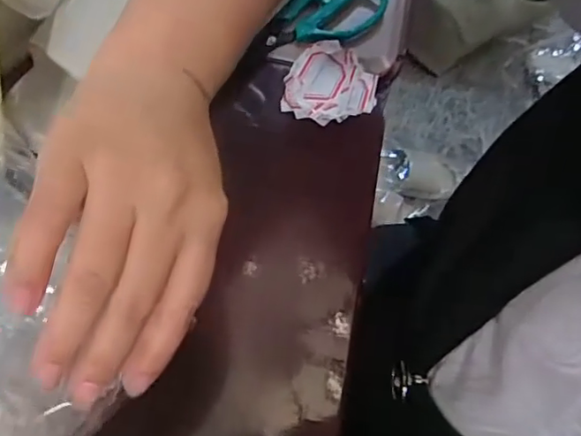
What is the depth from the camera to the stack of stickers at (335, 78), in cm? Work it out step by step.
Edge pixels: (284, 83), (377, 83)
Actual size across the view ~ 6.5 cm
Size in pixels = 377 - 284 = 93 px
Focal length ~ 580 px
Depth = focal length * actual size / size in pixels = 580 * 6.5 / 93 = 40.5 cm
